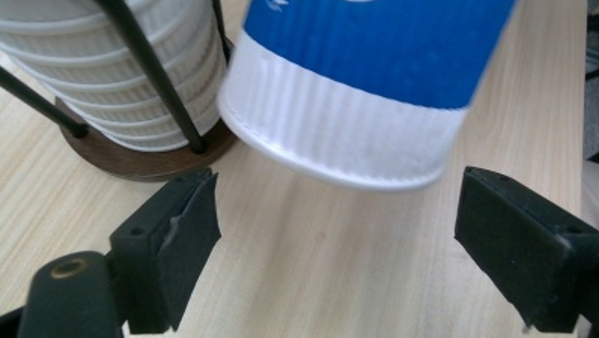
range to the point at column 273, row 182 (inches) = 7.5
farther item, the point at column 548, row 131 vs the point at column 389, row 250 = point at column 548, row 131
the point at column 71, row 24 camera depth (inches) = 3.5
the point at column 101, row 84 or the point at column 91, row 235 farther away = point at column 91, row 235
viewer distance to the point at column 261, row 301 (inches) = 6.7
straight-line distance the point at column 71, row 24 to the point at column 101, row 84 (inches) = 1.2
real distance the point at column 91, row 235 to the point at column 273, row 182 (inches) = 3.9
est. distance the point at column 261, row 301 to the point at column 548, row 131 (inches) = 8.6
